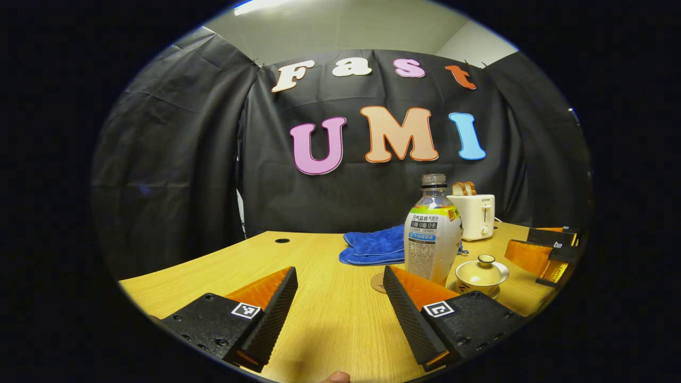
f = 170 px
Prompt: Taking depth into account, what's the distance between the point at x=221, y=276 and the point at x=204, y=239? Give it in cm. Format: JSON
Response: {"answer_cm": 51.7}

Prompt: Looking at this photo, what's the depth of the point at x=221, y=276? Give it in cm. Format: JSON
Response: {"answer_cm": 26.3}

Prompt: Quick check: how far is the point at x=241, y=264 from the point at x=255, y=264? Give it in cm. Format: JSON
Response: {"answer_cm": 4.0}

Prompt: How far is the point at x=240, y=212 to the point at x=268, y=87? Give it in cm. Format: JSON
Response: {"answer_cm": 83.6}

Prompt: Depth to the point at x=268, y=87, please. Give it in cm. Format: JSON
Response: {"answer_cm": 76.4}

